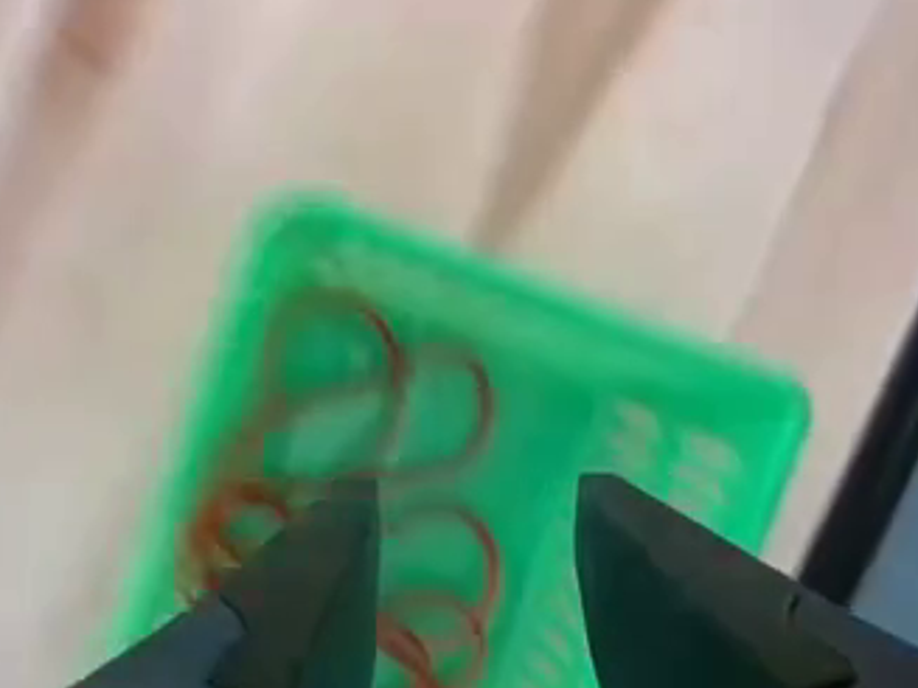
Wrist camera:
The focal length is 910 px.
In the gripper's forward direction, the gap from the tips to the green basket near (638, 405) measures 10.0 centimetres.
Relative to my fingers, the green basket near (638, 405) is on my right.
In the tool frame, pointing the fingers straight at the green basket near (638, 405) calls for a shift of 4.4 centimetres to the right and 2.7 centimetres down.
